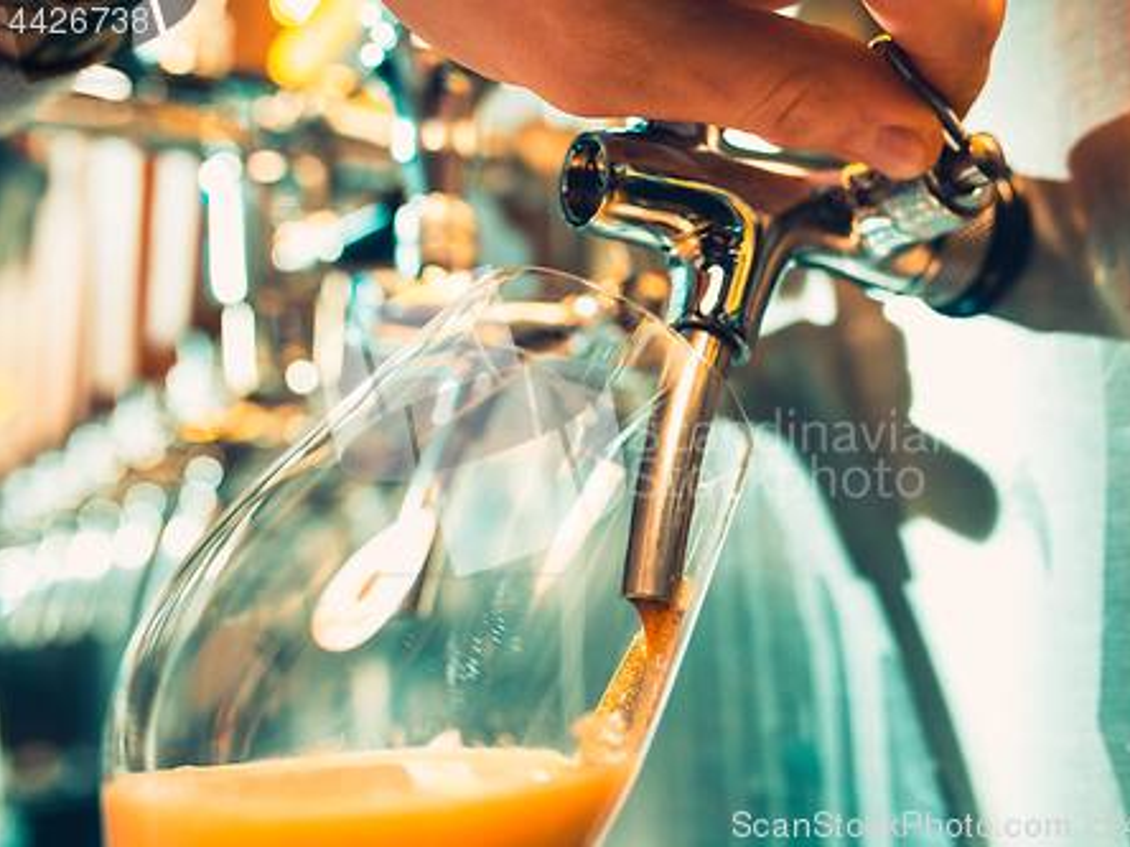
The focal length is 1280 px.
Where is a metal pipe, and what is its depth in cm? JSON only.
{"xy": [673, 471], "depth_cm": 26.9}
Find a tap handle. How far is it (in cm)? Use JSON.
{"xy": [960, 146], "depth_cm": 29.5}
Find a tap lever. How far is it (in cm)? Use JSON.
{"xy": [925, 92], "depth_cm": 28.3}
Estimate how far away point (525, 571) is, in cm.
26.4
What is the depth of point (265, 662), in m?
0.26
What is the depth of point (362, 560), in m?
0.27
